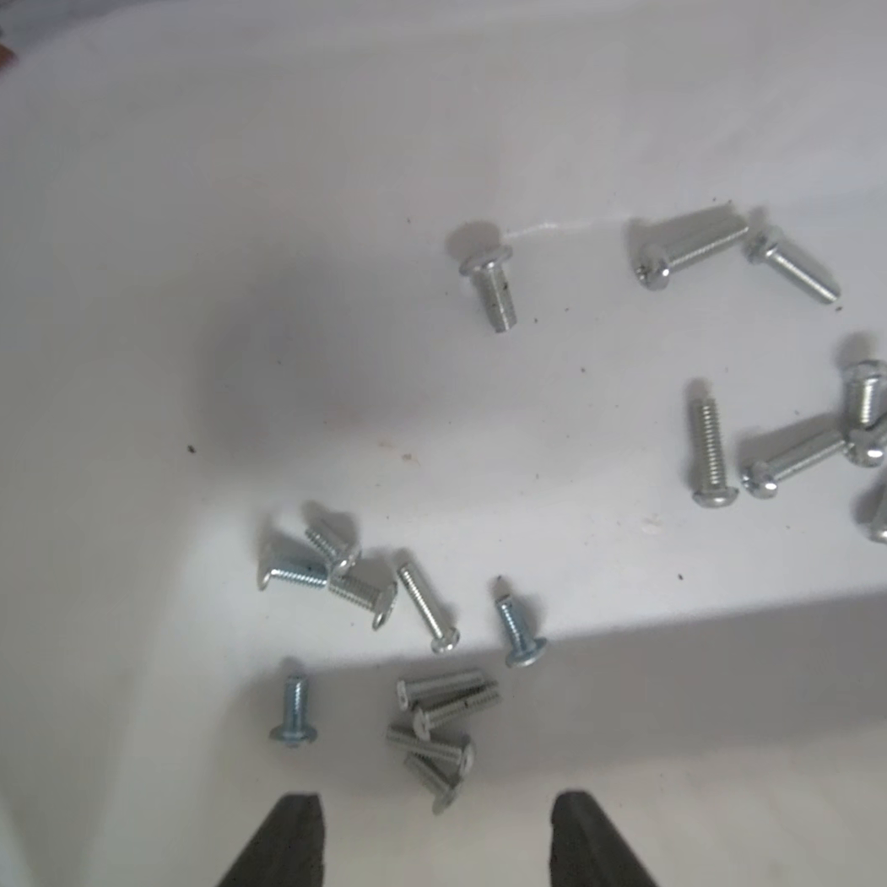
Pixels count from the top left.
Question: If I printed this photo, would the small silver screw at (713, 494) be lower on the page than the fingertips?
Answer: No.

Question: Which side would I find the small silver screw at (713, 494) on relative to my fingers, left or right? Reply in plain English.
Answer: With the gripper as reference, the small silver screw at (713, 494) sits to the right.

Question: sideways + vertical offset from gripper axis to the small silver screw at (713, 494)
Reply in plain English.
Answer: The in-plane displacement from the gripper axis to the small silver screw at (713, 494) amounts to 0.061 m to the right and 0.031 m up.

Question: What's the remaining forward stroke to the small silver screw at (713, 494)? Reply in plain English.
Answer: Projected onto the approach axis, the distance from the fingertips to the small silver screw at (713, 494) comes to 0.054 m.

